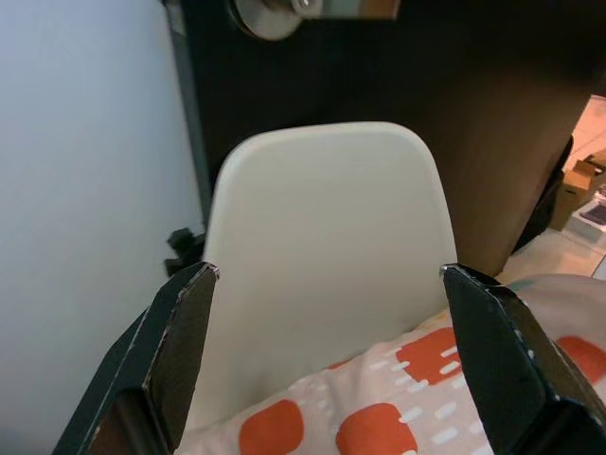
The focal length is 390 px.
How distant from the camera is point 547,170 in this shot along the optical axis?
0.895 metres

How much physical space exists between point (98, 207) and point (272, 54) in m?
0.249

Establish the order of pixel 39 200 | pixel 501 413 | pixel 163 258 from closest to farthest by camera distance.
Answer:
pixel 501 413
pixel 39 200
pixel 163 258

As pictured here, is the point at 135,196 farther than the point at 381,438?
Yes

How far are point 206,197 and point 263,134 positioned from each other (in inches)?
2.99

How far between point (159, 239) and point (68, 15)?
0.812 ft

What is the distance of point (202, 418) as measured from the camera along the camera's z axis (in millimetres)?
379

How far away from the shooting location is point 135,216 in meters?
0.433

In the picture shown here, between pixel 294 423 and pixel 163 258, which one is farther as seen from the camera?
pixel 163 258

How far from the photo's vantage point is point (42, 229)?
0.395 m

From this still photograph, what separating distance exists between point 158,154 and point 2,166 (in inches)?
5.16

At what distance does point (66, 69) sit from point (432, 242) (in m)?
0.368

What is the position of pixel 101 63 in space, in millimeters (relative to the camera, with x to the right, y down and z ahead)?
(-170, -135, 318)

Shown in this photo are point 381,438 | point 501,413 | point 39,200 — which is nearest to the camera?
point 501,413

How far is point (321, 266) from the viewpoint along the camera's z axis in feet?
1.235

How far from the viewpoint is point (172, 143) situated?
0.392m

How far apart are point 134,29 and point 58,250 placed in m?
0.252

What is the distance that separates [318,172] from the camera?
0.341 metres

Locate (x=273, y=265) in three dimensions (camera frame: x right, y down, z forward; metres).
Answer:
(-0.031, 0.036, 0.357)

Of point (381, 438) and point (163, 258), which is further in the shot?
point (163, 258)

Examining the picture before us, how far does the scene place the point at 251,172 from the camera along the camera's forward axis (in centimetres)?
32.0

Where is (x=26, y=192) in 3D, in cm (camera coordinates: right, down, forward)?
(-26.4, -3.2, 36.3)

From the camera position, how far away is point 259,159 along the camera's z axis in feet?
1.046
